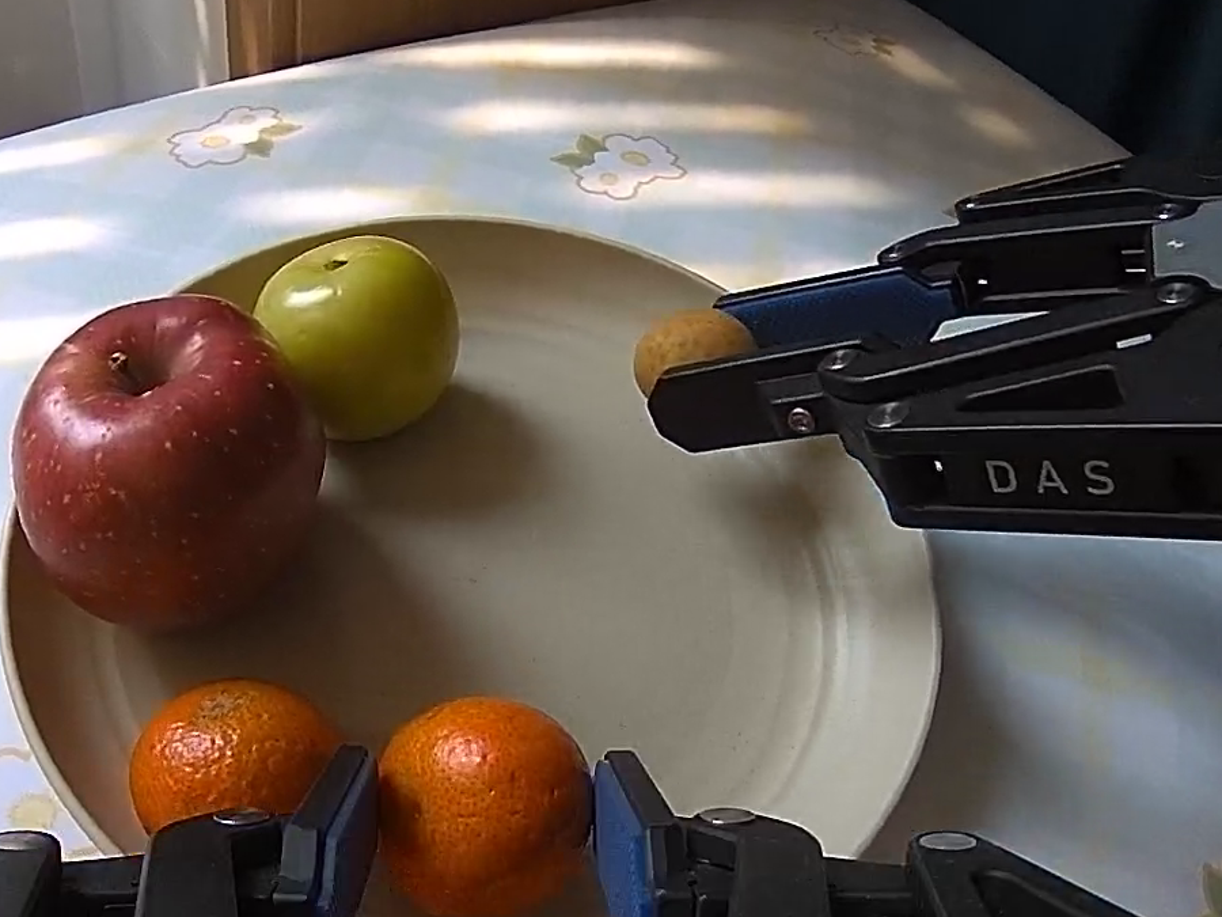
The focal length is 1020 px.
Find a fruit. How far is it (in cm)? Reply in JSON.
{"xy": [170, 450], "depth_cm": 17.1}
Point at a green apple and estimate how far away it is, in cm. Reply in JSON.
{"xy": [365, 326], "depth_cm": 22.1}
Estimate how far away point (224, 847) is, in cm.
10.1
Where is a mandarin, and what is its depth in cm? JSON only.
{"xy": [223, 743], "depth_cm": 16.5}
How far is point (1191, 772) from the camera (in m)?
0.214
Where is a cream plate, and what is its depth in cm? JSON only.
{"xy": [728, 616], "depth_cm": 22.7}
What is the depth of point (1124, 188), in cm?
18.1
